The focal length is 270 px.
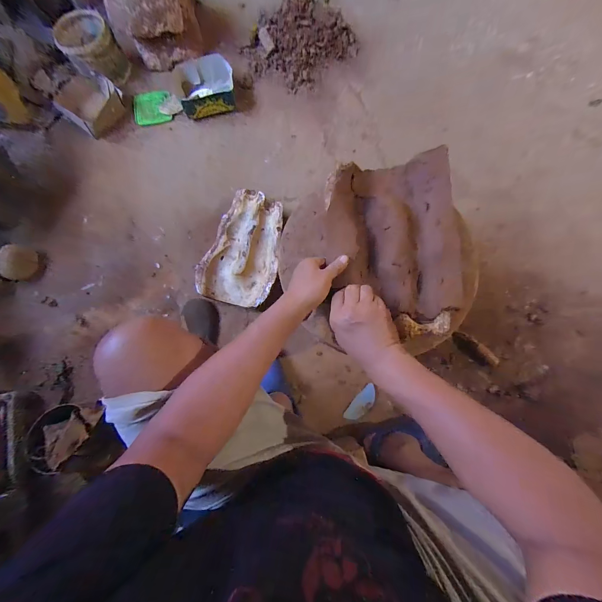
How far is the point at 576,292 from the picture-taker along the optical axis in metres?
0.815

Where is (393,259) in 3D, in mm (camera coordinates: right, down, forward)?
(169, -77, 488)

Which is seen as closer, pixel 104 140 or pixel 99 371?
pixel 99 371

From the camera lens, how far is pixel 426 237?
0.503m

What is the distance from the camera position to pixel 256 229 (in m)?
0.811

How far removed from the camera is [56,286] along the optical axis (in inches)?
36.46

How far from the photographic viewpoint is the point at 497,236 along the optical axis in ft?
2.783

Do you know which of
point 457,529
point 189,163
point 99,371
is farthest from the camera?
point 189,163

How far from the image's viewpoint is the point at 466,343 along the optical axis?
769 millimetres

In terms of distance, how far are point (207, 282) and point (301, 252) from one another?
0.370 meters

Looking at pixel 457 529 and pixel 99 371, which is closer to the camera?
pixel 99 371

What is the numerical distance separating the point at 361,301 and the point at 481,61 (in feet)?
4.084

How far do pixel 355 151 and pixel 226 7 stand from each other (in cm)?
80.8

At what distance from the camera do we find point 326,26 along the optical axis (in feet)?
3.142

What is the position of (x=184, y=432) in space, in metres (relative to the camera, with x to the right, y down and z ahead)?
(-0.134, 0.151, 0.306)

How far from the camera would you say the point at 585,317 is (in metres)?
0.806

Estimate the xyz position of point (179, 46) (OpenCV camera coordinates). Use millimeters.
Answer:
(-434, -905, 949)

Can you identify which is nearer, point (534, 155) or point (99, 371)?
point (99, 371)

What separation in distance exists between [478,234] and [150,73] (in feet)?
4.181

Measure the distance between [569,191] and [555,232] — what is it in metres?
0.147

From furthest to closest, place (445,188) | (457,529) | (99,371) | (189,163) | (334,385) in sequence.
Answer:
(189,163) > (334,385) > (445,188) > (457,529) > (99,371)

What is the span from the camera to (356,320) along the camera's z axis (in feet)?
1.250

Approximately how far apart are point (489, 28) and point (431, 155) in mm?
1000
